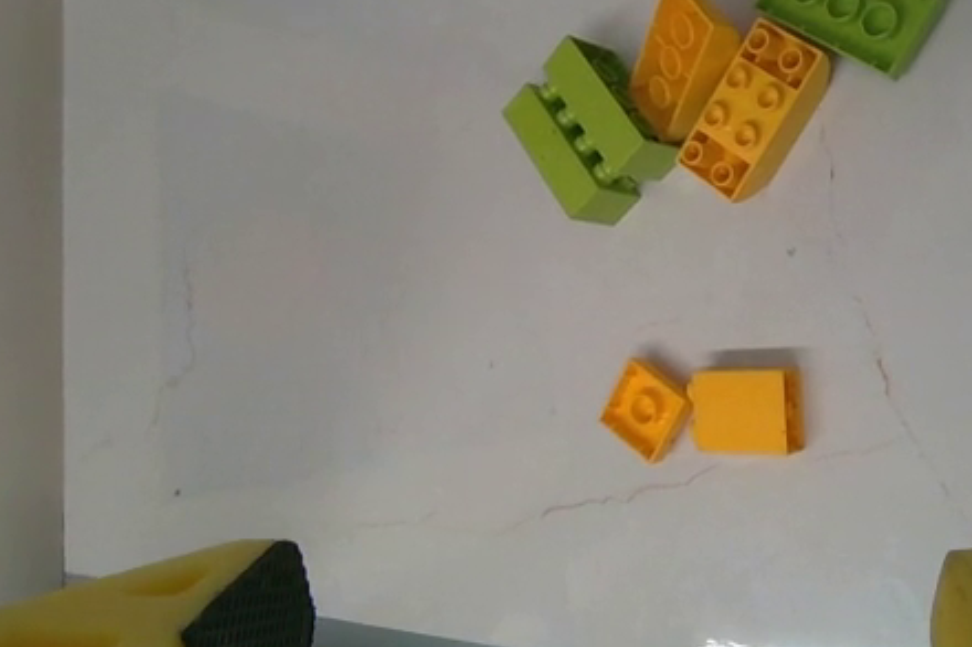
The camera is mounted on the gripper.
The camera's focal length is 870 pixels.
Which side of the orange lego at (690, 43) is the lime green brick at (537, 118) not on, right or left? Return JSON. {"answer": "right"}
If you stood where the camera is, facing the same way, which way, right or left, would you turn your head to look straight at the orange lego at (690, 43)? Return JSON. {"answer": "right"}
